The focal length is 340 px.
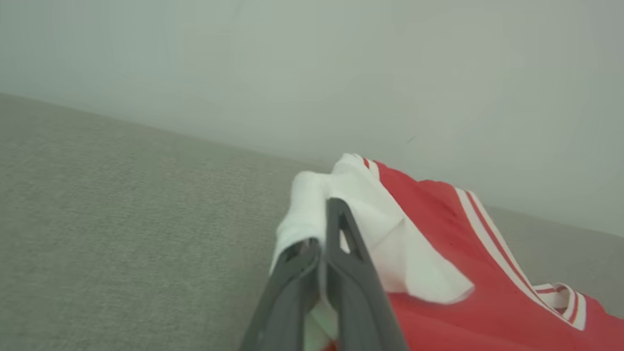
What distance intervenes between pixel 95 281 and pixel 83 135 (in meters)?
0.16

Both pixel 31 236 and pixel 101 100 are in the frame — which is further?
pixel 101 100

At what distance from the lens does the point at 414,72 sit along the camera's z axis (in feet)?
1.50

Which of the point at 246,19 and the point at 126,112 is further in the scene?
the point at 126,112

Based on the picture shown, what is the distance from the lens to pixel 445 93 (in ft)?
1.54

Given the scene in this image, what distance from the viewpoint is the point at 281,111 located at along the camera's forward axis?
47.6cm

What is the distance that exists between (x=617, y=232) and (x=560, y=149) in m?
0.26

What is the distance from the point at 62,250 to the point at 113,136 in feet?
0.47

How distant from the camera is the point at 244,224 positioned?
240 mm

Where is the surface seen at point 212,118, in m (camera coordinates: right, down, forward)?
(-0.138, -0.078, 0.477)

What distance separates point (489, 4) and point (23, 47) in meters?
0.58

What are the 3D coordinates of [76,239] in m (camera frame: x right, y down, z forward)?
(-0.136, 0.037, 0.191)

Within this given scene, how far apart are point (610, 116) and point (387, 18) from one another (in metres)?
0.38

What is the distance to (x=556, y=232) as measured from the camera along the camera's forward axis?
0.42 meters

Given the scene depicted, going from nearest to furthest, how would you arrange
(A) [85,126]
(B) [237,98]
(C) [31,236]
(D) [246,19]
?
(C) [31,236] → (A) [85,126] → (D) [246,19] → (B) [237,98]

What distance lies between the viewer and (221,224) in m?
0.23

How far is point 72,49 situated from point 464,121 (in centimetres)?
52.9

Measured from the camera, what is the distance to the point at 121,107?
1.524 feet

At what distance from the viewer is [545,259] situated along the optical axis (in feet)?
1.13

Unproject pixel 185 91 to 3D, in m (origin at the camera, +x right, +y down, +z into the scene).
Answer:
(-0.168, -0.111, 0.457)

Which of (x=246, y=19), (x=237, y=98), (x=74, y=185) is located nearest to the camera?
(x=74, y=185)

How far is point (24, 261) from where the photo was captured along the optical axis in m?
0.17

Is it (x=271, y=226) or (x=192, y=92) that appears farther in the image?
(x=192, y=92)
